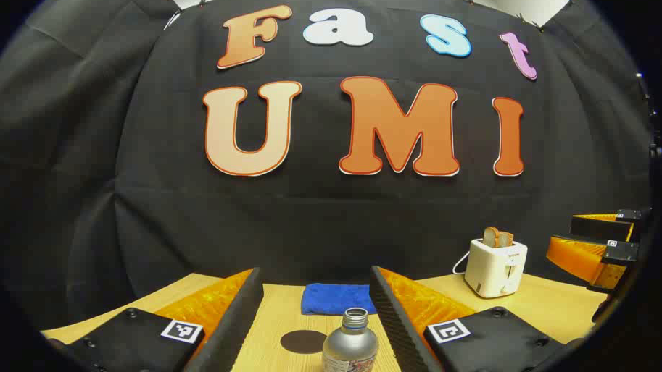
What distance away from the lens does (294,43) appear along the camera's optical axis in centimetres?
65.7

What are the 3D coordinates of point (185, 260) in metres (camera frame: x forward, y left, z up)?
(0.629, 0.479, -0.293)

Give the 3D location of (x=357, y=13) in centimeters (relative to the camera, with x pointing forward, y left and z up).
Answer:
(65.8, -12.2, 75.5)

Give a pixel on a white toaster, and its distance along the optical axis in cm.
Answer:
(495, 265), 44.1 cm

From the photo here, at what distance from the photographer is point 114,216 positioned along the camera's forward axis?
1.702 ft

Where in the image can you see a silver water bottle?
(349, 354)

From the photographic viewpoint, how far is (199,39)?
2.217 ft

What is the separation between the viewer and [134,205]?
0.556 meters

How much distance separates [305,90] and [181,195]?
538 millimetres

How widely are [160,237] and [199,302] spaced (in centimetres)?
71.7

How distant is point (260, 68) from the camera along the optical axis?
655 millimetres

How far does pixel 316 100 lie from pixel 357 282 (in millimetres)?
632

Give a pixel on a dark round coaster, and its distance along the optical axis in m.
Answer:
(303,341), 0.347 m

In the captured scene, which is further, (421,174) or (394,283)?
(421,174)

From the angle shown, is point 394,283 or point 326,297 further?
point 326,297

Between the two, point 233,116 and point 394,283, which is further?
point 233,116

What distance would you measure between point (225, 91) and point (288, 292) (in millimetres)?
739

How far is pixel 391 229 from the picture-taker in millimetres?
641

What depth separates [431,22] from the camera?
637 millimetres

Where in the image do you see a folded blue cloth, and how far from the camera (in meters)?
(335, 298), 0.517 meters

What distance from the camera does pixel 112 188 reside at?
0.518 meters
